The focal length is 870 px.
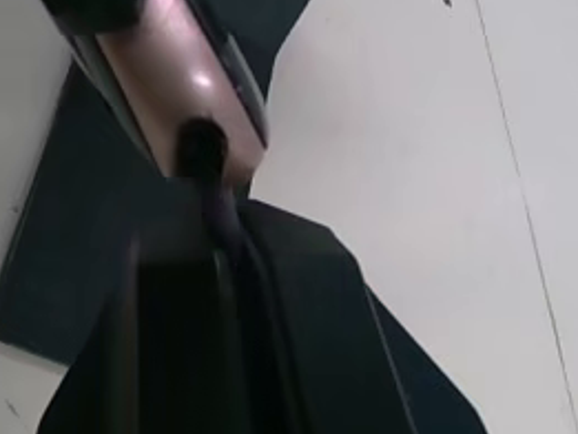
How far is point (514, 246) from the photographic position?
32.3cm

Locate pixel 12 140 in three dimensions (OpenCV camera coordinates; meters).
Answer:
(-0.065, -0.018, 0.197)

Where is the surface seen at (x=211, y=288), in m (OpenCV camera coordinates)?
(-0.007, 0.006, 0.074)

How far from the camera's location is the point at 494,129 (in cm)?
33.0

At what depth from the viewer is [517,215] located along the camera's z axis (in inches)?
12.91

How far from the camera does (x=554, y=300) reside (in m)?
0.334

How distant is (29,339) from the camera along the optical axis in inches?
7.36

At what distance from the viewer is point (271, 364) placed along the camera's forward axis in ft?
0.229

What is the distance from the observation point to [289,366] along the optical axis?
6.8 centimetres

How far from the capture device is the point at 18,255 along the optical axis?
0.188 m

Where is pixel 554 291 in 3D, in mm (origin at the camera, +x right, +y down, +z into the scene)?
(92, 26, 335)

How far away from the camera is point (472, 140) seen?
31.9 cm
